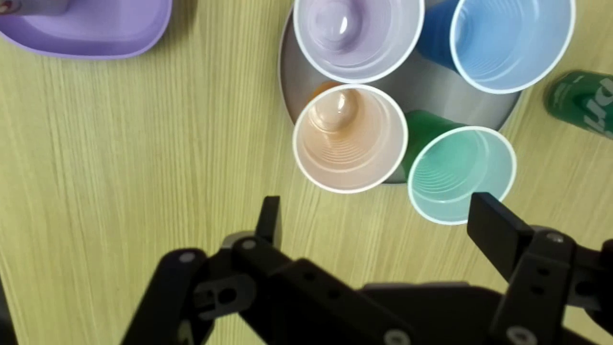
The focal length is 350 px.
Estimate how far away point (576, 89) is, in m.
0.36
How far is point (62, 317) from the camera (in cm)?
49.9
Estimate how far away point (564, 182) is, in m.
0.44
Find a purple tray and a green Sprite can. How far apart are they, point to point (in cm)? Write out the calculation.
Purple tray: at (107, 29), depth ≈ 35.3 cm
Green Sprite can: at (580, 96), depth ≈ 35.4 cm
Gap in the image plane ≈ 48.0 cm
Depth gap = 35.4 - 35.3 = 0.1 cm
Total distance = √(gap in the image plane² + depth gap²) = √(48.0² + 0.1²) = 48.0 cm
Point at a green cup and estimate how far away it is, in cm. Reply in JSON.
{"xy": [460, 161], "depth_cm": 34.8}
